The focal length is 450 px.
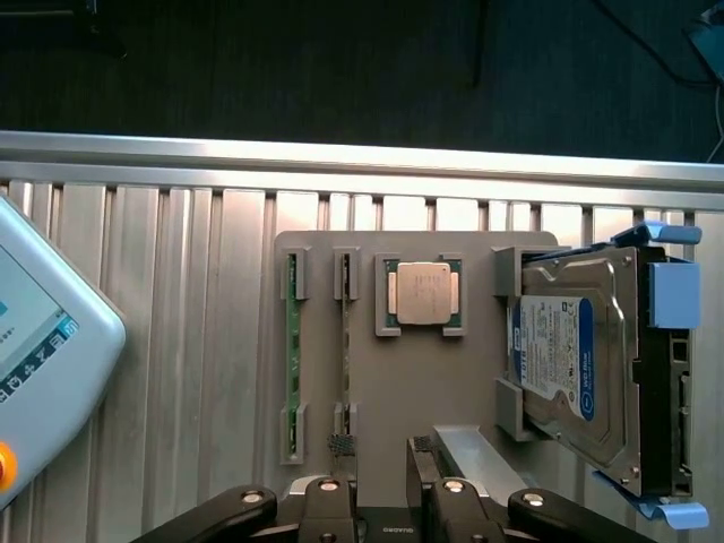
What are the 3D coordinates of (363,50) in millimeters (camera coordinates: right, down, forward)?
(7, -611, 1196)

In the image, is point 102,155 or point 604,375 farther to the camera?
point 102,155

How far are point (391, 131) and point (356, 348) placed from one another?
0.968 meters

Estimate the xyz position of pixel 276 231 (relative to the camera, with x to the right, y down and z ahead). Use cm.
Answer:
(-6.3, -3.4, 33.1)

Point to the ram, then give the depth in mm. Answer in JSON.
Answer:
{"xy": [292, 355], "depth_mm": 303}

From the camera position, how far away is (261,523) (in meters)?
0.094

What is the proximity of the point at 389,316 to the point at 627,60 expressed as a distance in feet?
4.360

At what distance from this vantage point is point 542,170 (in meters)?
0.336

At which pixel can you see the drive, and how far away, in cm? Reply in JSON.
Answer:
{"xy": [560, 363], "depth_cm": 23.9}

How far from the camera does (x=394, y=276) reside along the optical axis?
312mm

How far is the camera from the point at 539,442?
0.324 metres

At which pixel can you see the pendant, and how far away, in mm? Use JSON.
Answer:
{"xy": [45, 363], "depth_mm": 289}

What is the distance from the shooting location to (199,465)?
1.061 ft

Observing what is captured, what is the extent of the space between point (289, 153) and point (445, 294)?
6.12 inches

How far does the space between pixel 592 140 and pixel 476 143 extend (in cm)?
32.1

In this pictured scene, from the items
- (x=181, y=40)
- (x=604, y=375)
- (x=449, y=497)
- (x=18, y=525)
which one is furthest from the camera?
(x=181, y=40)

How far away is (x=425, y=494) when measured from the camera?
0.111 metres

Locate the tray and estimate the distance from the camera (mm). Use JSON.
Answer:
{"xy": [453, 386], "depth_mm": 323}

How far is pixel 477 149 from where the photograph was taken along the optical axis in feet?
3.899

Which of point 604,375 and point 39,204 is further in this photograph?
point 39,204

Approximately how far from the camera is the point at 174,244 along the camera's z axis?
0.331 meters
